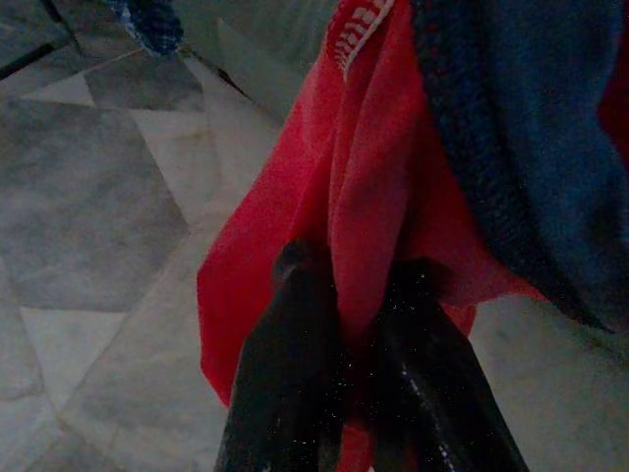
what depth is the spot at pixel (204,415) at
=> Approx. 23.2 in.
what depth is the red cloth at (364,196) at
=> Approx. 2.3 in.
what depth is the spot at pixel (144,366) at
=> Approx. 24.1 in.
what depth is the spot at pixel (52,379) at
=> Approx. 23.3 in.
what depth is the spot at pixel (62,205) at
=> Approx. 27.9 in.
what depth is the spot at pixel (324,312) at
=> Approx. 2.4 in.
